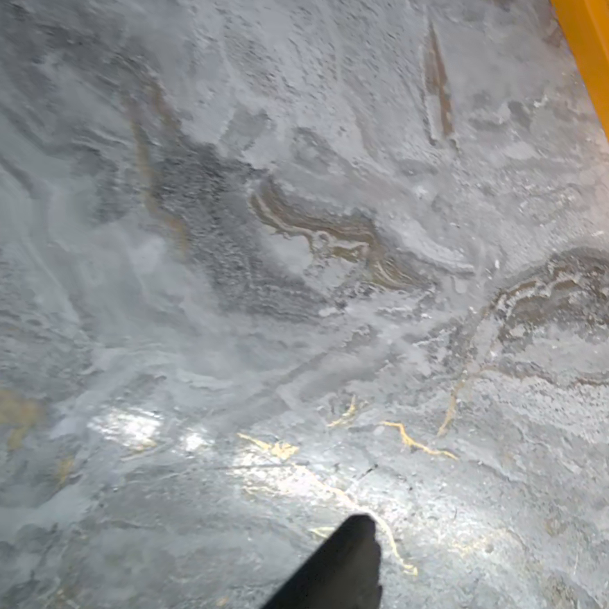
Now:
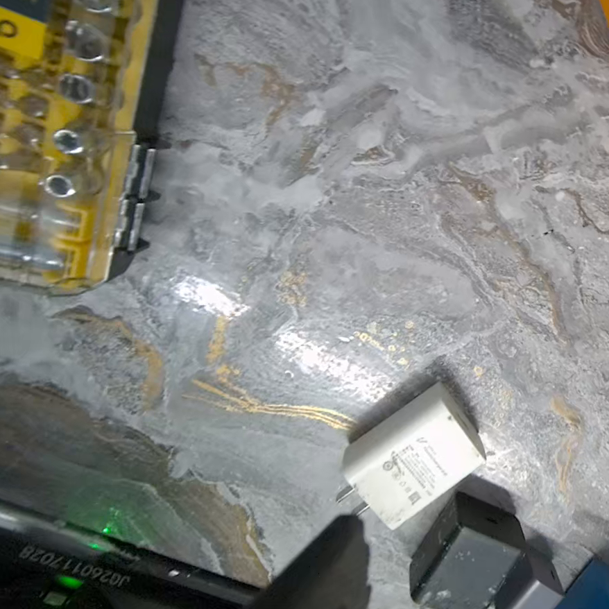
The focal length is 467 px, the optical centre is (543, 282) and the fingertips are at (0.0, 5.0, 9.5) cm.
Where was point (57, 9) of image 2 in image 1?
out of view
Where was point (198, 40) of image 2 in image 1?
out of view
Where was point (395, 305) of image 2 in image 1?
[200, 586]
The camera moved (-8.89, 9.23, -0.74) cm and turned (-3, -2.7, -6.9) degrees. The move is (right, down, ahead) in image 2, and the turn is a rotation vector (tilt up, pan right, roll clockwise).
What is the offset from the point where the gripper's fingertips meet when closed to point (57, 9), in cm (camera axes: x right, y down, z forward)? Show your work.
Same point in image 1: out of view, so can't triangulate
Estimated depth ≈ 15.1 cm
Right of the camera ≈ -15.8 cm
Down from the camera ≈ -8.3 cm
Offset = (right, down, depth) - fingertips = (-15.8, -8.3, 15.1) - (0.0, 5.0, 9.5) = (-15.8, -13.3, 5.6) cm
Between the fingers? no
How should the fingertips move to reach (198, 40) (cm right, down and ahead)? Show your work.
Same point in image 1: out of view, so can't triangulate
Estimated depth ≈ 19.3 cm
Right of the camera ≈ -14.3 cm
Down from the camera ≈ -9.4 cm
Offset = (right, down, depth) - fingertips = (-14.3, -9.4, 19.3) - (0.0, 5.0, 9.5) = (-14.3, -14.4, 9.8) cm
Between the fingers? no
